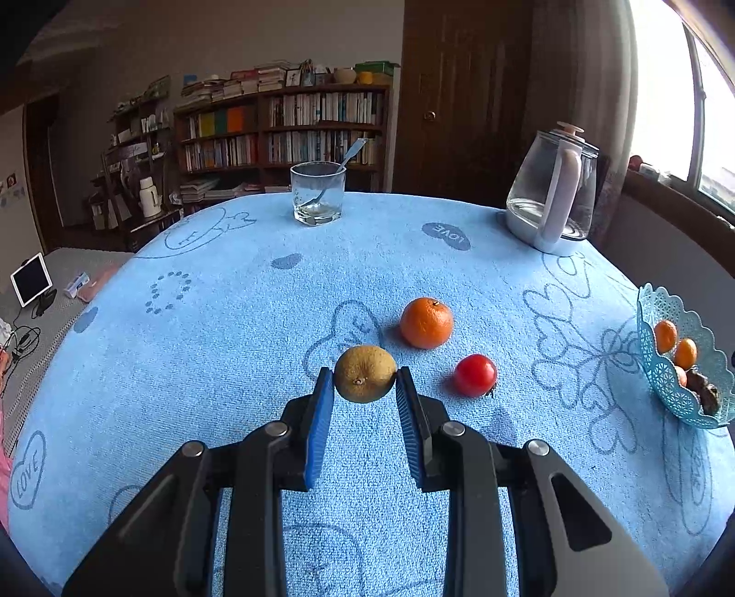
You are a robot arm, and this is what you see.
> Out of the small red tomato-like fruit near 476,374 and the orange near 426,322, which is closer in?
The small red tomato-like fruit.
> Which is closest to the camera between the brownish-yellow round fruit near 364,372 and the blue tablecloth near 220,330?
The brownish-yellow round fruit.
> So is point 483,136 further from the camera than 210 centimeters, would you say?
No.
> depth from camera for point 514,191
40.0 centimeters.
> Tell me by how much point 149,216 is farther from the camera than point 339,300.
109.6 centimeters.
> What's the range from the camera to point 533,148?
33.6 centimeters.
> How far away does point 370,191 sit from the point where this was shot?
173.9 centimeters.
